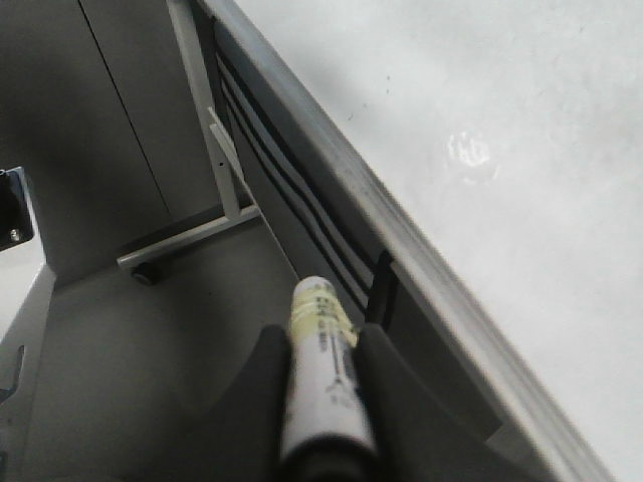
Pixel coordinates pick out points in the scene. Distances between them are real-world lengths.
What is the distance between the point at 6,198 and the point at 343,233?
270 millimetres

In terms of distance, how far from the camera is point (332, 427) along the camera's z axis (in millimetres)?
74

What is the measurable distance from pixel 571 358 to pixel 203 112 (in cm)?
88.3

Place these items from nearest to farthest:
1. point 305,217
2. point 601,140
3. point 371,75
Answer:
1. point 601,140
2. point 371,75
3. point 305,217

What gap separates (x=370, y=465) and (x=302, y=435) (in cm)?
1.1

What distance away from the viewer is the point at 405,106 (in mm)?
276

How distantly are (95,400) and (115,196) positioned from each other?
1.534ft

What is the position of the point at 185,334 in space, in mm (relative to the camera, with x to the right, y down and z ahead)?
(-345, 258, 1218)

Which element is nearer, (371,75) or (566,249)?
(566,249)

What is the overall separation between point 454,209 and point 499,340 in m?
0.067

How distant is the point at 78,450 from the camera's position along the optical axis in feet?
3.478

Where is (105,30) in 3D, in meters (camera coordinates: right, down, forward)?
(-0.344, -0.313, 0.778)

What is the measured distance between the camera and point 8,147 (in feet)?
2.803

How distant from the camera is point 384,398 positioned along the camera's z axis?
0.082m

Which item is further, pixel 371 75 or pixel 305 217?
pixel 305 217

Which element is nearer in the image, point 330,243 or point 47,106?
point 330,243

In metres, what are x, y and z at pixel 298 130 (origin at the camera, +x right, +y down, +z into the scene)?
(-0.018, -0.068, 0.332)

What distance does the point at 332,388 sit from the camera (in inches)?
3.27

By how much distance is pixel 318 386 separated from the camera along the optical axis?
0.084m

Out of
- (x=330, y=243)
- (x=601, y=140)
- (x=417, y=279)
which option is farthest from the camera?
(x=330, y=243)

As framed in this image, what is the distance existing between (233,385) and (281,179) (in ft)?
1.542

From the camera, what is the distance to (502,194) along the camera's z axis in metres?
0.233

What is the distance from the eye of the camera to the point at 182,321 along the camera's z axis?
1.238 meters
